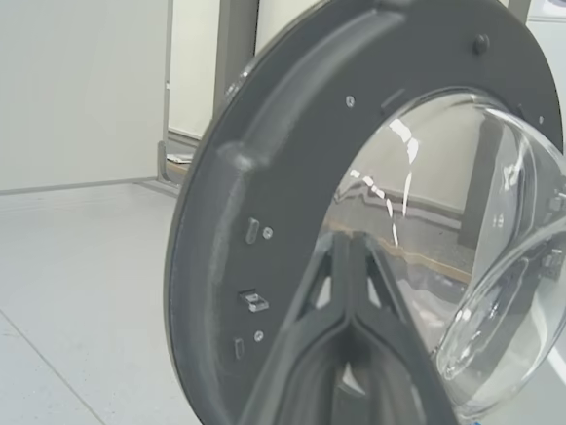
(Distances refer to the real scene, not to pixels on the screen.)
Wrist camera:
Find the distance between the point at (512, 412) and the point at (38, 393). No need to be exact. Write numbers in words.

thirty-four inches

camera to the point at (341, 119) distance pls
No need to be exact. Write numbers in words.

thirteen inches

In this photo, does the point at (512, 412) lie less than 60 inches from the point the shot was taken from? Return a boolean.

true

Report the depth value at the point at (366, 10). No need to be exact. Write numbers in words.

thirteen inches

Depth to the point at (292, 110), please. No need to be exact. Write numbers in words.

twelve inches

